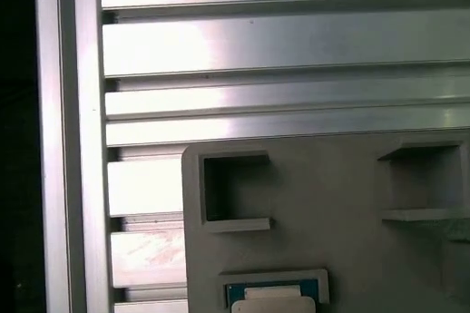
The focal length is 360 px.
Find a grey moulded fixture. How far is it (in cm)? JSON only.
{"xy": [430, 168], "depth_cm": 19.3}
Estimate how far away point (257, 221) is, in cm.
15.9
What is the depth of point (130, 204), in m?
0.204
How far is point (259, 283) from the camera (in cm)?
18.5
